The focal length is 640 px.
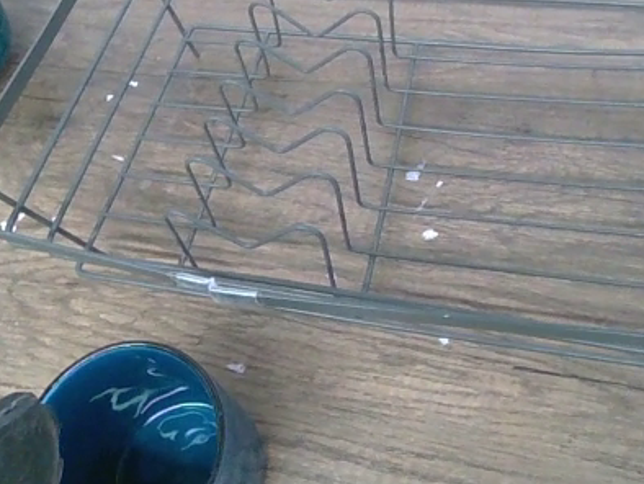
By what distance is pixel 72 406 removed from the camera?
0.294 m

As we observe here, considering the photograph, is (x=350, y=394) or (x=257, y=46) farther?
(x=257, y=46)

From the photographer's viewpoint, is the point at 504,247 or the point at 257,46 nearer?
the point at 504,247

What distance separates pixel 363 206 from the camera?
397mm

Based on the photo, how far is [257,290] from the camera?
0.261 metres

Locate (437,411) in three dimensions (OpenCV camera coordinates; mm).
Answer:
(60, 88, 335)

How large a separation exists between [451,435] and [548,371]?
0.061 m

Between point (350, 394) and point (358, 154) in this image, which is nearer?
point (350, 394)

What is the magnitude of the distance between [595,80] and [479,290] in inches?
6.82

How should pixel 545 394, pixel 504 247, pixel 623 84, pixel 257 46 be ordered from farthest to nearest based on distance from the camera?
pixel 257 46 > pixel 623 84 > pixel 504 247 > pixel 545 394

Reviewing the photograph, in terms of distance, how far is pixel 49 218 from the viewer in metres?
0.435

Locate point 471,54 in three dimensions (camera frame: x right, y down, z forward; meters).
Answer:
(0.106, -0.133, 0.442)

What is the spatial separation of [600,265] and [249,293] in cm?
21.0

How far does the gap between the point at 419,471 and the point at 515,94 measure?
0.818 feet

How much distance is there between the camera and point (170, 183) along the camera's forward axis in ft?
1.418

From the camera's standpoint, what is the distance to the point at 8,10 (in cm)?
54.9

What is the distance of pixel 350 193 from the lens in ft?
1.330

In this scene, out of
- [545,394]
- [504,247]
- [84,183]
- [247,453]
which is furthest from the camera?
[84,183]

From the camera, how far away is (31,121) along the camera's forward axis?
48.1 centimetres

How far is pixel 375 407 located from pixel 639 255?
6.76 inches

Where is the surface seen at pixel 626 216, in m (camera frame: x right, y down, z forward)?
(0.179, -0.015, 0.366)

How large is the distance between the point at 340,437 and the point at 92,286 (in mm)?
183

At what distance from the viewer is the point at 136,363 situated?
0.296 meters
